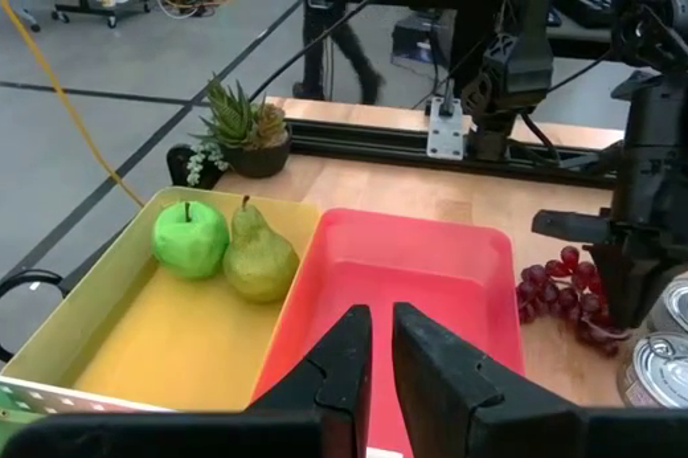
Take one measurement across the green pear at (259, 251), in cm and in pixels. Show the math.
True size ≈ 6.6 cm
Opposite edges: (228, 280), (278, 235)
Size in the image = sqrt((278 - 228)^2 + (280 - 235)^2) = 67 px
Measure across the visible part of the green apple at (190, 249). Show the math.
True size ≈ 7.8 cm
Opposite edges: (190, 201), (190, 278)
Size in the image = 278 - 201 = 77 px
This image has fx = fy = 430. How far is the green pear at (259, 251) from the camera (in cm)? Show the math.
Depth = focal length * true size / size in the image = 430 * 6.6 / 67 = 42.4 cm
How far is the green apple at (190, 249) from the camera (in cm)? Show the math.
Depth = focal length * true size / size in the image = 430 * 7.8 / 77 = 43.6 cm
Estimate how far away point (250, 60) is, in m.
3.09
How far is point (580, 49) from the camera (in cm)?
85.8
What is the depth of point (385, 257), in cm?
46.5
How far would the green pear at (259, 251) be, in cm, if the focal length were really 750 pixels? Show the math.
Depth = focal length * true size / size in the image = 750 * 6.6 / 67 = 73.9 cm
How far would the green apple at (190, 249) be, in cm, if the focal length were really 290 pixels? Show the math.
Depth = focal length * true size / size in the image = 290 * 7.8 / 77 = 29.4 cm
